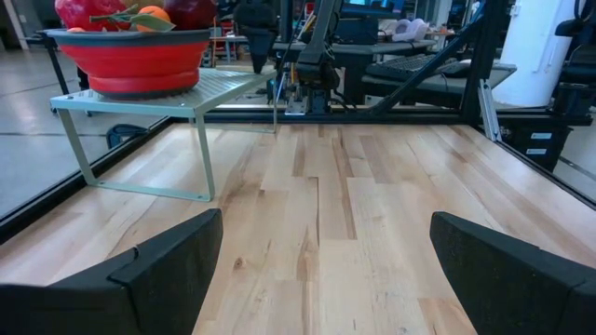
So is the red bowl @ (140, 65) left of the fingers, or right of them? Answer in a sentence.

Aligning the TCP with the red bowl @ (140, 65) requires a shift to the left.

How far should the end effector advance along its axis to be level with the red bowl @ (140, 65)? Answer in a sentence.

The approach-axis offset between the TCP and the red bowl @ (140, 65) is 32.0 centimeters.

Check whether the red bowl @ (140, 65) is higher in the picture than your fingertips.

Yes.

